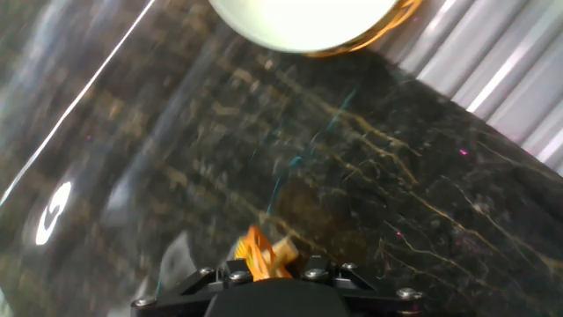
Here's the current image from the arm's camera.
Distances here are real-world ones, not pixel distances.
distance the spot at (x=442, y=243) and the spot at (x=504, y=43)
Just about 0.203 meters.
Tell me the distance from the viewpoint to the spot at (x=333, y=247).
0.440 meters from the camera.
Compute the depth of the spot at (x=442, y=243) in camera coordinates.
Close to 0.411 meters.
